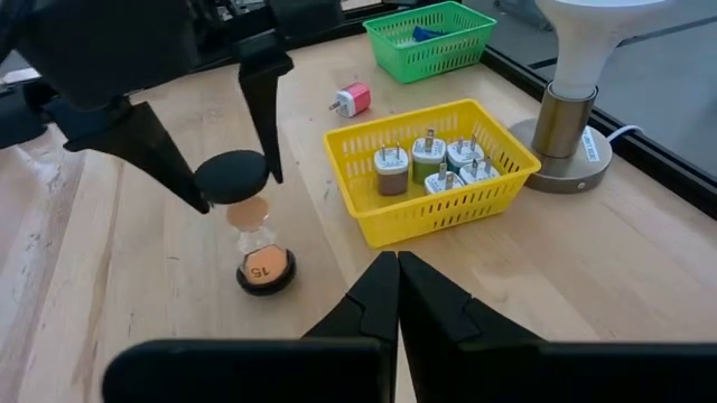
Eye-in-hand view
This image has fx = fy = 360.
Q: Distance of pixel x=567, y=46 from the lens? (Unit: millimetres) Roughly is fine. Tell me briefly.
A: Estimated at 267 mm.
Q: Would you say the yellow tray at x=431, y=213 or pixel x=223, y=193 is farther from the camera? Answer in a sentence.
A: I think the yellow tray at x=431, y=213.
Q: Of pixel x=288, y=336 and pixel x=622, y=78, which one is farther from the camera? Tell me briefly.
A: Farther: pixel x=622, y=78
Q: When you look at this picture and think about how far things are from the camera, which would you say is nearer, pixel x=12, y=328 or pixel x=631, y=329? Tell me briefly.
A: Pixel x=631, y=329, by the look of it.
